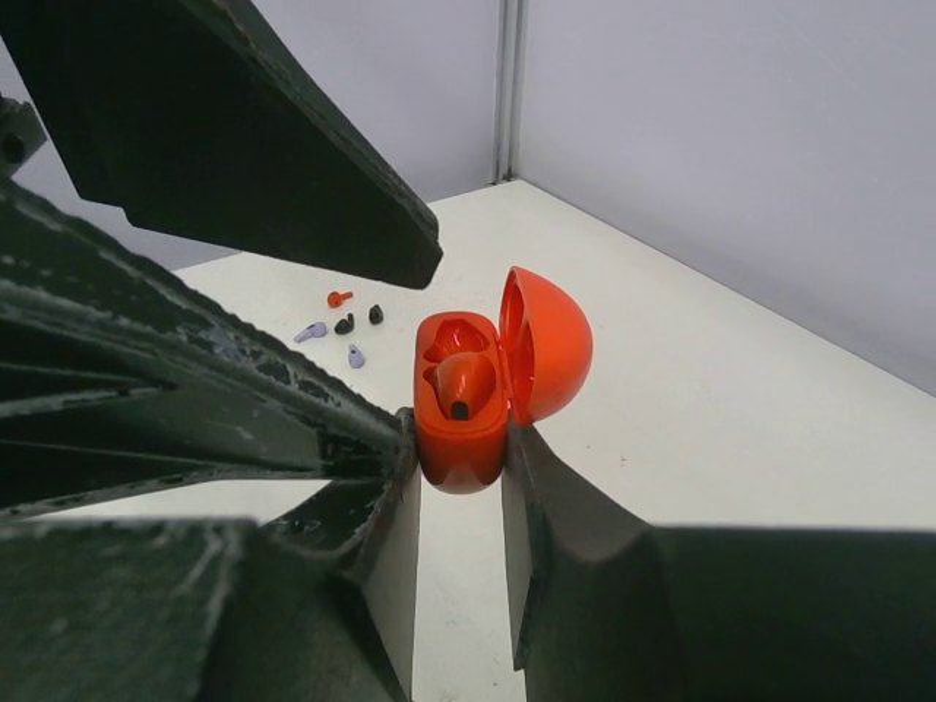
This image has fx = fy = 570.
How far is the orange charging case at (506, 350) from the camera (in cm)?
12.4
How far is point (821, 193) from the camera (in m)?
0.552
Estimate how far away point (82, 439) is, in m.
0.083
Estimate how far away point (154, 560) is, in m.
0.033
